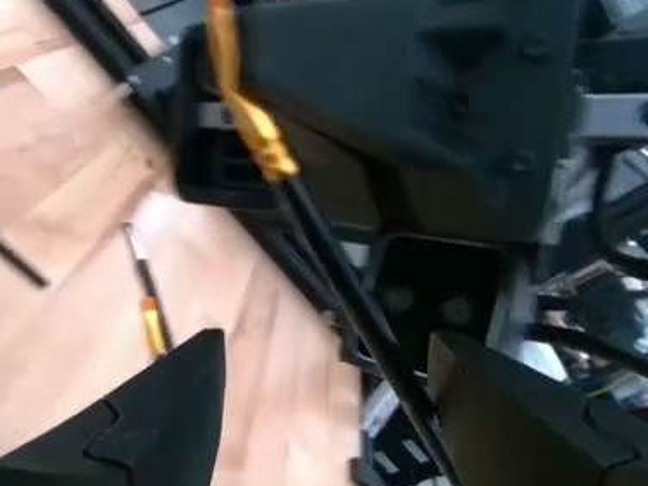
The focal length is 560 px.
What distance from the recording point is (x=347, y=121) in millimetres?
99

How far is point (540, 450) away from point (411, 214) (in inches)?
3.24

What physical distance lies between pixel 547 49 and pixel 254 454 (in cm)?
37.2

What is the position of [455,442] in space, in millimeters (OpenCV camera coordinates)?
(22, 34, 96)

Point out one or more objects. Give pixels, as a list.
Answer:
- shaft [330,274]

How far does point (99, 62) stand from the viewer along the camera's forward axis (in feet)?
1.771

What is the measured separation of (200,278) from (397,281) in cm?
33.9

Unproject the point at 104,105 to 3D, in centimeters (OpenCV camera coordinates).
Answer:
(-20.4, -12.7, 50.6)

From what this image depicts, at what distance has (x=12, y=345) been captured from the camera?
0.291 metres

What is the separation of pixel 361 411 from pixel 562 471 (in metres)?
0.577

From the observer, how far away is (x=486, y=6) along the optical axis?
0.119 metres

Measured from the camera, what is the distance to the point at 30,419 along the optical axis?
0.276 meters

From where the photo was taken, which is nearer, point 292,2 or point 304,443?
point 292,2

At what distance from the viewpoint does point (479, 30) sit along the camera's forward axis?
0.120m

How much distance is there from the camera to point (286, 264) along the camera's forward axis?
2.101ft

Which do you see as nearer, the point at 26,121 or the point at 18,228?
the point at 18,228

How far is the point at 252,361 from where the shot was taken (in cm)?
48.8

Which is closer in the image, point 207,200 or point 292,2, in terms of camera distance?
point 292,2
